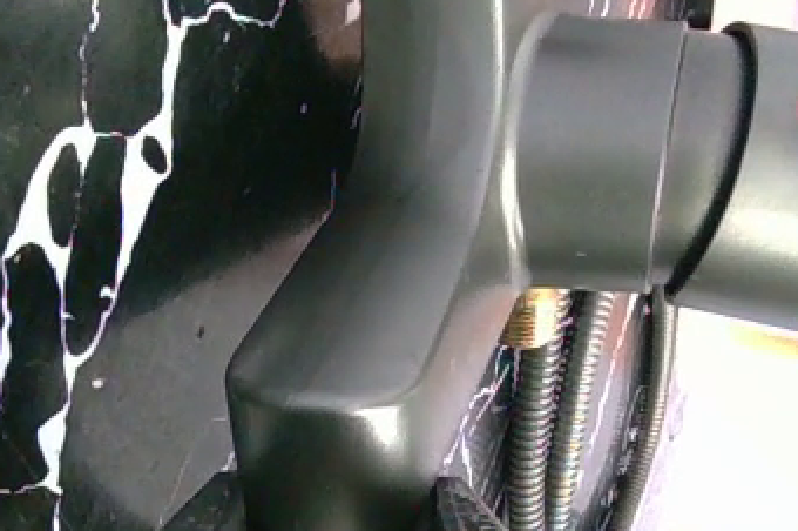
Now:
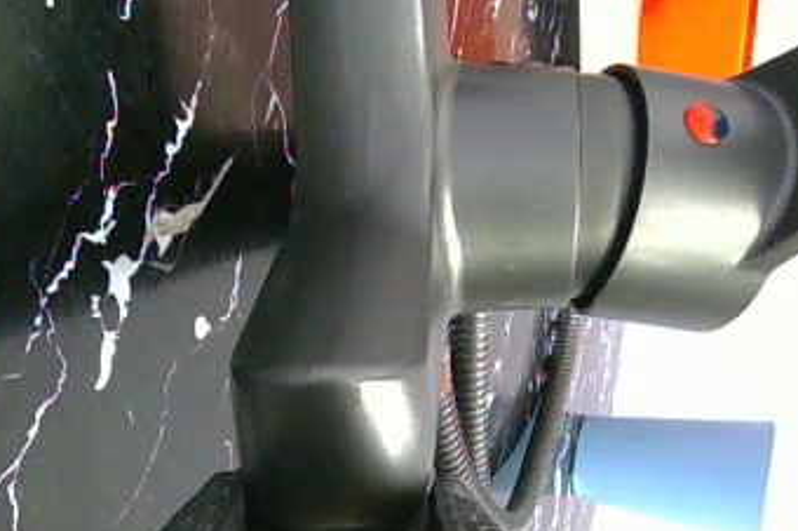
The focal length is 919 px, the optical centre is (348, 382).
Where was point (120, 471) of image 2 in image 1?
hidden
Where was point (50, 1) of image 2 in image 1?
[304, 109]
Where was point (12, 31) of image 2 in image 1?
[274, 131]
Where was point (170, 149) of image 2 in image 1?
hidden
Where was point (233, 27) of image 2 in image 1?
hidden
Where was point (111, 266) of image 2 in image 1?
hidden
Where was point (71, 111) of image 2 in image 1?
[301, 201]
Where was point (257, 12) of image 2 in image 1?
hidden
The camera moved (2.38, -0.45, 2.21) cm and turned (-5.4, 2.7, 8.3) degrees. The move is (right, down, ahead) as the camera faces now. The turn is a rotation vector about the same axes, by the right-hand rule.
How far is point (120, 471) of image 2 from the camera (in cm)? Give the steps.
Match in image 1: hidden, so can't triangulate
Depth ≈ 18.6 cm
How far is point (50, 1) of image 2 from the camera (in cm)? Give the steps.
Match in image 1: (304, 109)
Lens distortion: small
Corrected for the turn = (304, 109) rotated by (5.4, -2.7, -8.3) degrees = (211, 23)
Parallax in x = 211 - 50 = 161 px
Pixels from centre = 211 - 348 = -137 px
Depth = (focal length × move right - pixels from centre × move ahead) / parallax = (919 × 2.38 - (-137) × 2.21) / 161 = (2187.22 - (-302.77)) / 161 = 2489.99 / 161 = 15.5 cm
